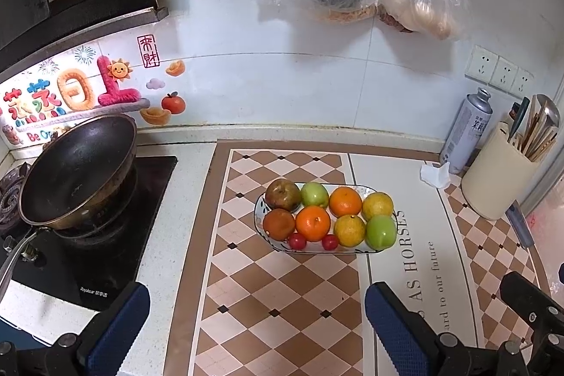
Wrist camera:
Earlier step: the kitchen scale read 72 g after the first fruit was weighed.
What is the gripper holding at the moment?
The gripper isn't holding or touching anything.
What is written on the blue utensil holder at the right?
The utensil holder is cream, not blue.
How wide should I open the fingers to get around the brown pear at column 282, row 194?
2.6 inches
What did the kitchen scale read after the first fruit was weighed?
72 g
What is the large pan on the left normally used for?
It is normally used for frying or stir-frying food.
